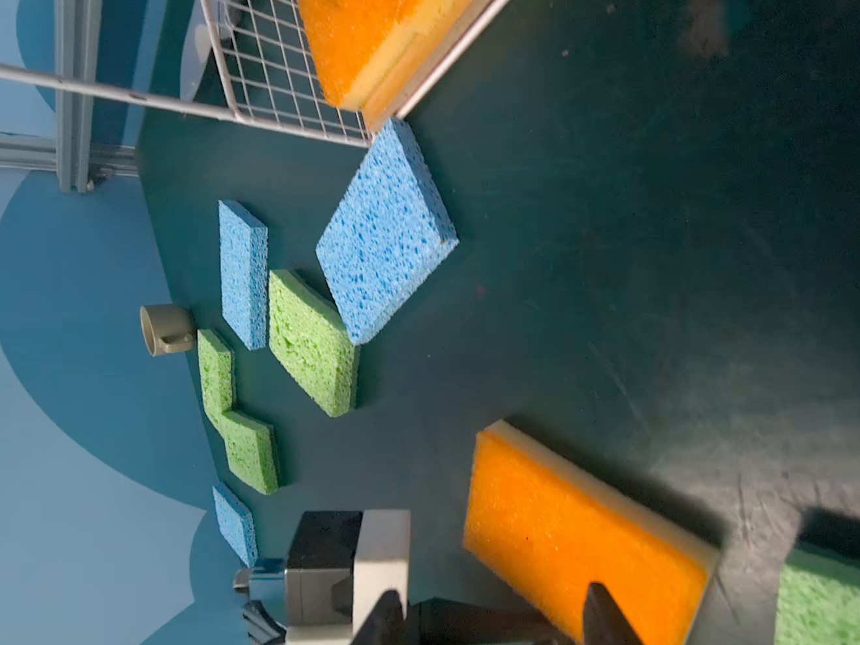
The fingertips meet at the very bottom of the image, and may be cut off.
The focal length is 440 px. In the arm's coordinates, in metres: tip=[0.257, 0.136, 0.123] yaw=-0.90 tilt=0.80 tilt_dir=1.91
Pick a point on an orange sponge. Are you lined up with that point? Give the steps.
Orange sponge: at (556, 530)
Going straight down, the gripper lands at: (681, 440)
Offset right in the picture ≈ -0.044 m
Offset up in the picture ≈ -0.049 m
Picture right, in the arm's axes = (cos(yaw), sin(yaw)) = (cos(-0.90), sin(-0.90)) = (0.622, -0.783)
Picture up, in the arm's axes = (-sin(yaw), cos(yaw)) = (0.783, 0.622)
Move = offset right · picture right + offset up · picture up = -0.044 · (0.622, -0.783) + (-0.049) · (0.783, 0.622) = (-0.066, 0.004) m
Goal = tip + move = (0.257, 0.136) + (-0.066, 0.004) = (0.191, 0.140) m
Distance to move = √((-0.066)² + 0.004²) = 0.066 m
Lined up (within 0.02 m)? 0.066 ≥ 0.02, so no
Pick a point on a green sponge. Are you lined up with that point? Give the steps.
Green sponge: at (308, 343)
Going straight down, the gripper lands at: (681, 440)
Offset right in the picture ≈ -0.280 m
Offset up in the picture ≈ 0.000 m
Picture right, in the arm's axes = (cos(yaw), sin(yaw)) = (cos(-0.90), sin(-0.90)) = (0.622, -0.783)
Picture up, in the arm's axes = (-sin(yaw), cos(yaw)) = (0.783, 0.622)
Move = offset right · picture right + offset up · picture up = -0.280 · (0.622, -0.783) + 0.000 · (0.783, 0.622) = (-0.174, 0.219) m
Goal = tip + move = (0.257, 0.136) + (-0.174, 0.219) = (0.083, 0.355) m
Distance to move = √((-0.174)² + 0.219²) = 0.280 m
Lined up (within 0.02 m)? 0.280 ≥ 0.02, so no
